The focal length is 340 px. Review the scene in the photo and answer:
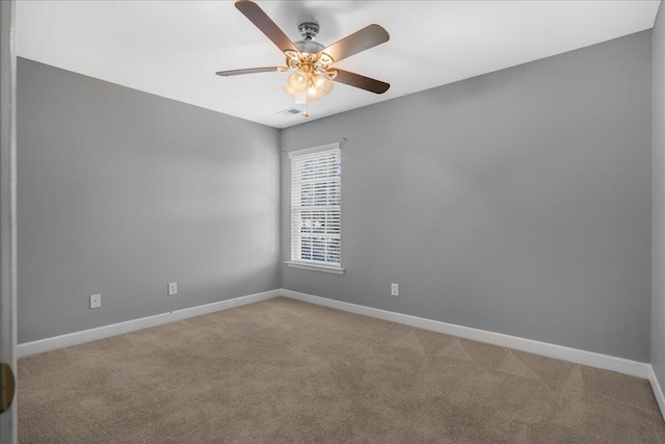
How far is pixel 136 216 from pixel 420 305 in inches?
125

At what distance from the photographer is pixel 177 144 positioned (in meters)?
3.93

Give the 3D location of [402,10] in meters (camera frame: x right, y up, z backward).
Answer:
(0.47, 1.40, -2.26)

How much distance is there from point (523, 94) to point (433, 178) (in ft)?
3.52

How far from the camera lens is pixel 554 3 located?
2.19 meters

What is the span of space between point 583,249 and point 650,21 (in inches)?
65.9

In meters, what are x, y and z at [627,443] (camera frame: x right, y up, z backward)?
(1.57, -1.18, -1.81)

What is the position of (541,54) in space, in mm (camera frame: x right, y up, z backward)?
(1748, 1397, -2838)

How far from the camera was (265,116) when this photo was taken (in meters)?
4.51

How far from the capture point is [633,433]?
1.89m

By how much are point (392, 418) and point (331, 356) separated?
958 millimetres

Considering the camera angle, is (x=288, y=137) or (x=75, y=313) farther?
(x=288, y=137)

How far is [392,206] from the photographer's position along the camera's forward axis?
12.7 ft

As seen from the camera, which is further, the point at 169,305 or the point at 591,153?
the point at 169,305

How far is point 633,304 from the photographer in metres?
2.54

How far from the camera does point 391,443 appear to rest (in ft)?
5.88

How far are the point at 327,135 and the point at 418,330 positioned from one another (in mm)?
2641

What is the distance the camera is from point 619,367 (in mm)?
2568

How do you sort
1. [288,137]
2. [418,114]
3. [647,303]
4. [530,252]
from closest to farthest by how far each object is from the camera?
[647,303] < [530,252] < [418,114] < [288,137]

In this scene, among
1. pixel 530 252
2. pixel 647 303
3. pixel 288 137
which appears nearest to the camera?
pixel 647 303

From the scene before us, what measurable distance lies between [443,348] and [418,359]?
13.9 inches

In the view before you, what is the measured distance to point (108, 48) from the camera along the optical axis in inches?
107

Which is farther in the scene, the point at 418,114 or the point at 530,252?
the point at 418,114
